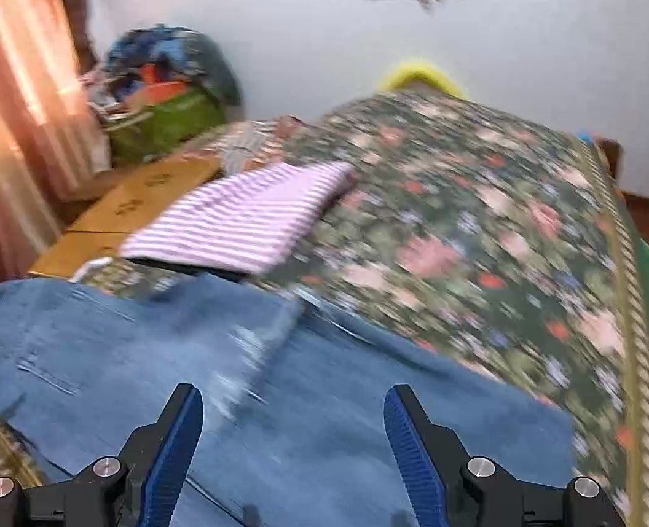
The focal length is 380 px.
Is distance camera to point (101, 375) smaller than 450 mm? Yes
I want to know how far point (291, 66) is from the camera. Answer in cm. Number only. 161.9
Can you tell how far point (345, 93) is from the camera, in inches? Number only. 64.2
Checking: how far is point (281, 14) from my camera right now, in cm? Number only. 145.9
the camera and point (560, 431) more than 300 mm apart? No
